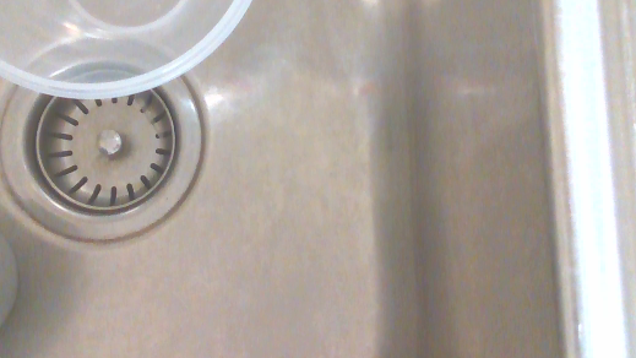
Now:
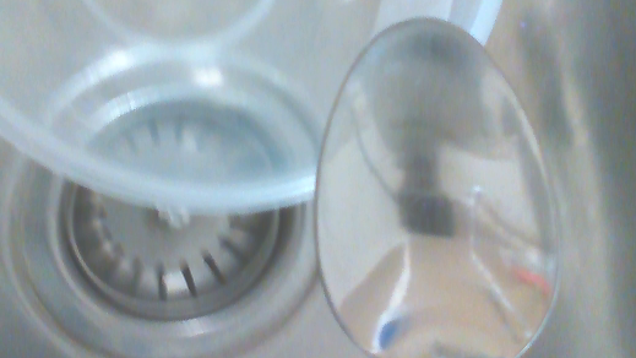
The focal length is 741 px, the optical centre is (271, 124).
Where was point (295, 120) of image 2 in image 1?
[190, 93]
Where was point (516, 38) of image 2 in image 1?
[362, 65]
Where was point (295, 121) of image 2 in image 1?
[190, 93]
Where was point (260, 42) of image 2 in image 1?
[174, 37]
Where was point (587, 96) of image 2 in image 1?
[406, 115]
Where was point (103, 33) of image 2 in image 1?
[79, 16]
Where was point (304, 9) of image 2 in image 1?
[205, 20]
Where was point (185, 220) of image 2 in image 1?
[106, 142]
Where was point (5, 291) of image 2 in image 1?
out of view
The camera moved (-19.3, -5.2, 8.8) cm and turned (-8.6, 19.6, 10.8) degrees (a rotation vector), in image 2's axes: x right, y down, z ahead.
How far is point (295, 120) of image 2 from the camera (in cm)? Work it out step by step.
In image 1: (190, 93)
Lens distortion: small
Without the rotation = (190, 93) rotated by (8.6, -19.6, -10.8) degrees = (-107, 14)
Disparity in x = -107 - 295 = -402 px
Pixels from centre = -107 - 271 = -378 px
Depth = (focal length * move right - pixels from centre * move ahead) / disparity = (741 * (-19.3) - (-378) * 8.8) / (-402) = (-14301.3 - (-3326.4)) / (-402) = -10974.9 / (-402) = 27.3 cm
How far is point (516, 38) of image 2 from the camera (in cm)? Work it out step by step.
In image 1: (362, 65)
Lens distortion: small
Without the rotation = (362, 65) rotated by (8.6, -19.6, -10.8) degrees = (81, -44)
Disparity in x = 81 - 516 = -435 px
Pixels from centre = 81 - 271 = -190 px
Depth = (focal length * move right - pixels from centre * move ahead) / disparity = (741 * (-19.3) - (-190) * 8.8) / (-435) = (-14301.3 - (-1672)) / (-435) = -12629.3 / (-435) = 29.0 cm
